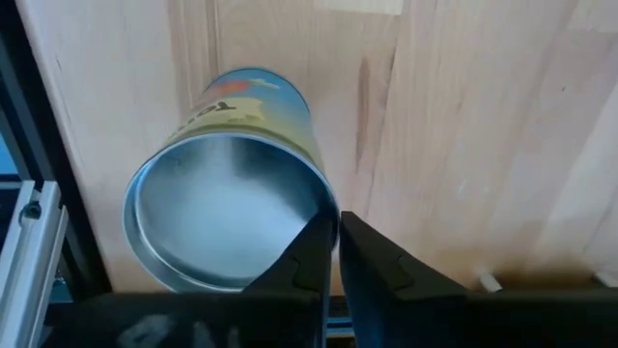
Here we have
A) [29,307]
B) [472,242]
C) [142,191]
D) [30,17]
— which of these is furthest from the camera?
[472,242]

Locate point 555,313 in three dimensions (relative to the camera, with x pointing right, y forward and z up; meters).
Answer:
(0.027, 0.034, -0.016)

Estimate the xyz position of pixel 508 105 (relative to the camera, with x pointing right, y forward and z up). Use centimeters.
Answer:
(11.9, 18.7, 4.0)

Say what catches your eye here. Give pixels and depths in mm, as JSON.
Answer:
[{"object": "blue-and-yellow can", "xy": [232, 217], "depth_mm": 115}]

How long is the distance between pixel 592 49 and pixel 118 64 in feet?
0.849

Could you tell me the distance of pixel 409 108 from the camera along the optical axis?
0.605ft

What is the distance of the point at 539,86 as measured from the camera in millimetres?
182

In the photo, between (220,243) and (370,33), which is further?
(370,33)

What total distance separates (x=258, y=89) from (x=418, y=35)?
0.303 feet

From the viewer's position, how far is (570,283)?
0.264m

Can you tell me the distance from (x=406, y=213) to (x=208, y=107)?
156 millimetres

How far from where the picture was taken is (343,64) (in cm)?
17.0

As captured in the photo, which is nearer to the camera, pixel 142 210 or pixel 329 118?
pixel 142 210

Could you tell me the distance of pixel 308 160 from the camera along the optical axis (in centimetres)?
9.3

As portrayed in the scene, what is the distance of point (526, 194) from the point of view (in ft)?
0.717

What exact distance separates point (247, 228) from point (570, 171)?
22.2 centimetres

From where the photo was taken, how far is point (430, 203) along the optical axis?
0.217 metres

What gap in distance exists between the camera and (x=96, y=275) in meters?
0.231
